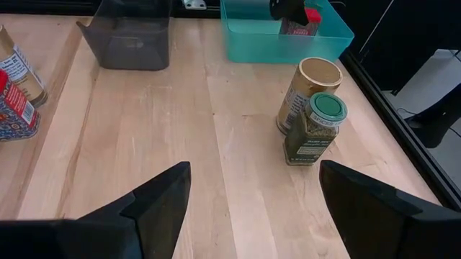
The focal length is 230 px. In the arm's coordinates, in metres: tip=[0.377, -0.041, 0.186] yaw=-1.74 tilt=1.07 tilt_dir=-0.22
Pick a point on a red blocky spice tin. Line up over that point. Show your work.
Red blocky spice tin: at (19, 116)
Where the gripper would land: below the picture
Gap right in the picture ≈ -0.265 m
Gap up in the picture ≈ 0.146 m
Picture right, in the arm's axes = (cos(yaw), sin(yaw)) = (cos(-1.74), sin(-1.74)) = (-0.168, -0.986)
Picture up, in the arm's axes = (-sin(yaw), cos(yaw)) = (0.986, -0.168)
Move = gap right × picture right + gap up × picture up = -0.265 × (-0.168, -0.986) + 0.146 × (0.986, -0.168) = (0.188, 0.237) m
Target = tip + move = (0.377, -0.041) + (0.188, 0.237) = (0.565, 0.196) m
Length of the move = √(0.188² + 0.237²) = 0.303 m
Lined up already (within 0.02 m)? 0.303 ≥ 0.02, so no
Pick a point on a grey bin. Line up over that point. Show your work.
Grey bin: at (125, 34)
Where the gripper would land: below the picture
Gap right in the picture ≈ -0.167 m
Gap up in the picture ≈ 0.291 m
Picture right, in the arm's axes = (cos(yaw), sin(yaw)) = (cos(-1.74), sin(-1.74)) = (-0.168, -0.986)
Picture up, in the arm's axes = (-sin(yaw), cos(yaw)) = (0.986, -0.168)
Move = gap right × picture right + gap up × picture up = -0.167 × (-0.168, -0.986) + 0.291 × (0.986, -0.168) = (0.315, 0.116) m
Target = tip + move = (0.377, -0.041) + (0.315, 0.116) = (0.692, 0.075) m
Length of the move = √(0.315² + 0.116²) = 0.336 m
Lined up already (within 0.02 m)? 0.336 ≥ 0.02, so no
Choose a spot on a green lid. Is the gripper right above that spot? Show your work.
Green lid: at (328, 114)
Where the gripper would land: below the picture
Gap right in the picture ≈ 0.105 m
Gap up in the picture ≈ 0.124 m
Picture right, in the arm's axes = (cos(yaw), sin(yaw)) = (cos(-1.74), sin(-1.74)) = (-0.168, -0.986)
Picture up, in the arm's axes = (-sin(yaw), cos(yaw)) = (0.986, -0.168)
Move = gap right × picture right + gap up × picture up = 0.105 × (-0.168, -0.986) + 0.124 × (0.986, -0.168) = (0.105, -0.124) m
Target = tip + move = (0.377, -0.041) + (0.105, -0.124) = (0.482, -0.165) m
Length of the move = √(0.105² + (-0.124)²) = 0.162 m
Lined up (within 0.02 m)? 0.162 ≥ 0.02, so no
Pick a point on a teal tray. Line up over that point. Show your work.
Teal tray: at (256, 45)
Where the gripper would land: below the picture
Gap right in the picture ≈ 0.049 m
Gap up in the picture ≈ 0.350 m
Picture right, in the arm's axes = (cos(yaw), sin(yaw)) = (cos(-1.74), sin(-1.74)) = (-0.168, -0.986)
Picture up, in the arm's axes = (-sin(yaw), cos(yaw)) = (0.986, -0.168)
Move = gap right × picture right + gap up × picture up = 0.049 × (-0.168, -0.986) + 0.350 × (0.986, -0.168) = (0.337, -0.107) m
Target = tip + move = (0.377, -0.041) + (0.337, -0.107) = (0.714, -0.148) m
Length of the move = √(0.337² + (-0.107)²) = 0.354 m
Lined up already (within 0.02 m)? 0.354 ≥ 0.02, so no
